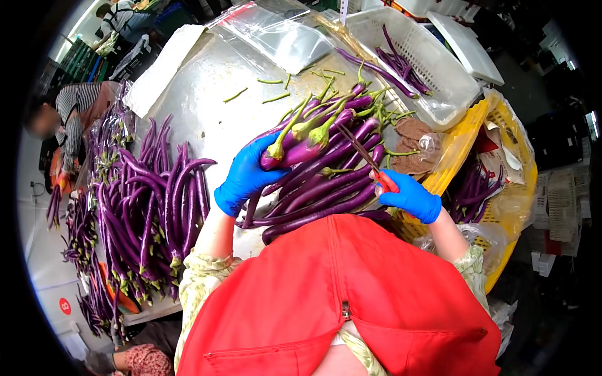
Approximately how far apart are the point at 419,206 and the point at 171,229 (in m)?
0.602

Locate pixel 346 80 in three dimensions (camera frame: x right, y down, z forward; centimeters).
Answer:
(11.4, -34.0, 53.6)

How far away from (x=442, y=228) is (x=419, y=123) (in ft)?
1.120

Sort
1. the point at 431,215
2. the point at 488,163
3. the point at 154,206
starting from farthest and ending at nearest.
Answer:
the point at 488,163 → the point at 154,206 → the point at 431,215

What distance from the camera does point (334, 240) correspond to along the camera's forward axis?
0.269 metres

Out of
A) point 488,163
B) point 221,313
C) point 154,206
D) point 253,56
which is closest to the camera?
point 221,313

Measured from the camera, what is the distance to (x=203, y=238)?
0.299 meters

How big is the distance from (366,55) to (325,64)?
147 mm

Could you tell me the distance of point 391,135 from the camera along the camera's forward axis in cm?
51.1

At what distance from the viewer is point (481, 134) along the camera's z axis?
0.547 metres

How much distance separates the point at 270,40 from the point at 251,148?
537 millimetres

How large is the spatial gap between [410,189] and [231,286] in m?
0.317

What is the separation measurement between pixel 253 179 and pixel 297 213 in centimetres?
19.7

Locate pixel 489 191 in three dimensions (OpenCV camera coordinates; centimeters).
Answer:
(84.0, 1.6, 60.3)

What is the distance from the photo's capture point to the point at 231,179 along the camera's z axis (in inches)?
11.61

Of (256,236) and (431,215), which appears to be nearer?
(431,215)

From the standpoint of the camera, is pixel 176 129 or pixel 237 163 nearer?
pixel 237 163

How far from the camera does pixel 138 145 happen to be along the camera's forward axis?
0.516 m

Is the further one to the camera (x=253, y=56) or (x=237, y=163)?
(x=253, y=56)

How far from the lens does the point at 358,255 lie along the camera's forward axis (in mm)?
233

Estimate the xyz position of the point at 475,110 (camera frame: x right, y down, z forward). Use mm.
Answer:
(585, -272, 449)

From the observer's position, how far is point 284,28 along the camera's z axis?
1.745 ft

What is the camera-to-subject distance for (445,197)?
567 mm
